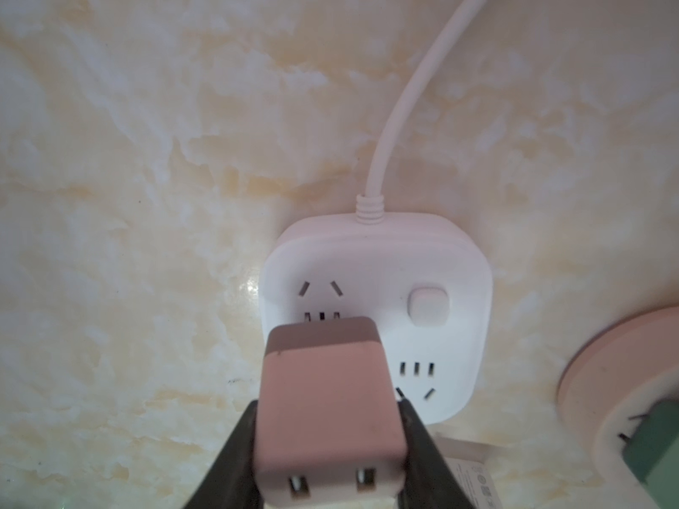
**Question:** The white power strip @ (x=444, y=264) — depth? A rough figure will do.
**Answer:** The white power strip @ (x=444, y=264) sits about 11 cm away.

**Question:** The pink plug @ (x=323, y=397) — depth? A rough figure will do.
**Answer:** The pink plug @ (x=323, y=397) sits about 8 cm away.

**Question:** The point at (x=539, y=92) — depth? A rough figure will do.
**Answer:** The point at (x=539, y=92) sits about 11 cm away.

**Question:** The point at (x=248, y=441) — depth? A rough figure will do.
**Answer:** The point at (x=248, y=441) sits about 7 cm away.

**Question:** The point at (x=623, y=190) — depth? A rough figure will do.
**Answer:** The point at (x=623, y=190) sits about 13 cm away.

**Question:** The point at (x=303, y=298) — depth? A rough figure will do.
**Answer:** The point at (x=303, y=298) sits about 12 cm away.

